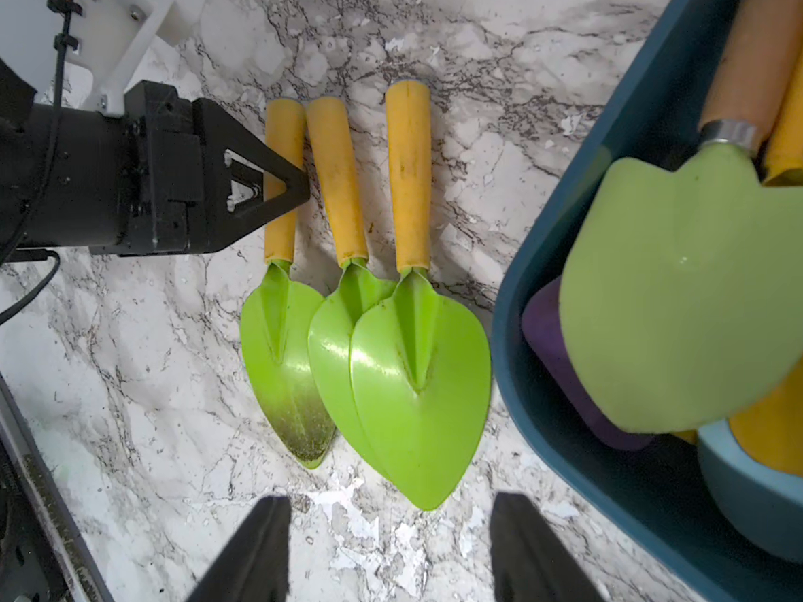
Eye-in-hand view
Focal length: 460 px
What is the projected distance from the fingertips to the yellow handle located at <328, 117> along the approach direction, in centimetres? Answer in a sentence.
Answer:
Ignoring sideways offset, the yellow handle located at <328, 117> is ahead of the fingertips along the gripper's axis by 21.5 centimetres.
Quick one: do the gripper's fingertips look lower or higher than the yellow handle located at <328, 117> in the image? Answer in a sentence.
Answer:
In the image, the gripper's fingertips appear lower than the yellow handle located at <328, 117>.
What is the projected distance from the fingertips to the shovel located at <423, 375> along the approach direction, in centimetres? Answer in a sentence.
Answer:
Ignoring sideways offset, the shovel located at <423, 375> is ahead of the fingertips along the gripper's axis by 11.2 centimetres.
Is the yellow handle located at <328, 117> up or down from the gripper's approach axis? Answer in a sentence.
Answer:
For pointing at the yellow handle located at <328, 117>, the required vertical shift in the gripper frame is up.
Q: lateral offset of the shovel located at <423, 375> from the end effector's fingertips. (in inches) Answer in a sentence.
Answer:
The off-center distance of the shovel located at <423, 375> from the gripper centerline is 0.8 inches to the right.
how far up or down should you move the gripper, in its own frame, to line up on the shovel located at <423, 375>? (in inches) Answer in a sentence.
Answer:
The up/down move of the end effector in its own frame that lines it up with the shovel located at <423, 375> is 2.1 inches down.
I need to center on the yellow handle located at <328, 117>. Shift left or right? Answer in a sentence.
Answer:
The side of the gripper that the yellow handle located at <328, 117> is on is the left.
